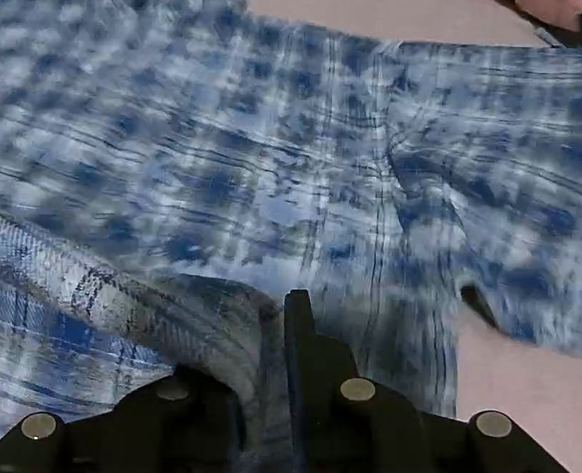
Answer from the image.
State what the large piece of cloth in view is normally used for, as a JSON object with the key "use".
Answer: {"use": "wearing as clothing on the upper body"}
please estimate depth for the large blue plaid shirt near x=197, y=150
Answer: ~0.274 m.
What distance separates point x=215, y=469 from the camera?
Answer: ~0.072 m.
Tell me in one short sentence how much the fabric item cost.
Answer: The photo doesn't show what the fabric item cost.
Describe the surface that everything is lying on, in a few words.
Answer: a plain, pale pinkish surface
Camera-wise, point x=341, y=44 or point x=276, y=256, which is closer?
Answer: Point x=276, y=256.
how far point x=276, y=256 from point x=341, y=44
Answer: ~0.224 m.
